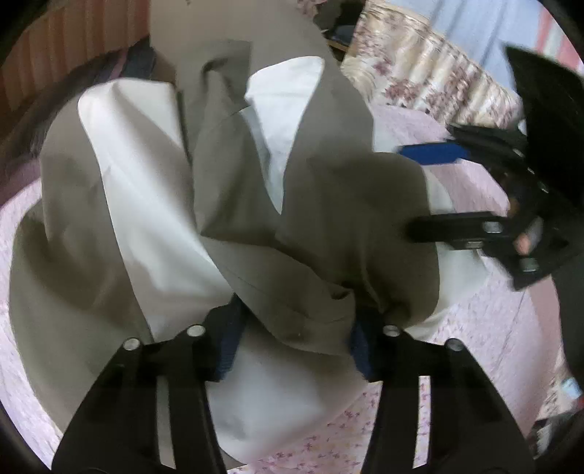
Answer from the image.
Need depth of pixel <416, 84> from the camera. 39.0 centimeters.
Length of the straight line joining pixel <166, 298> and pixel <170, 287>? 0.7 centimeters.
Taking 30 centimeters as the threshold, is pixel <182, 241> beyond it from the camera? No.
Taking 20 centimeters as the threshold, is pixel <170, 287> beyond it from the camera? No.
Give an estimate of the distance between pixel <243, 325> and pixel <175, 349>. 3.9 centimeters.
Pixel <243, 325> closer than 7.4 centimeters to the lens? No.
Tell me which of pixel <162, 150> and pixel <166, 298> sits nearer to the lens. Pixel <166, 298>.
Find the depth of pixel <175, 349>. 6.6 centimeters.
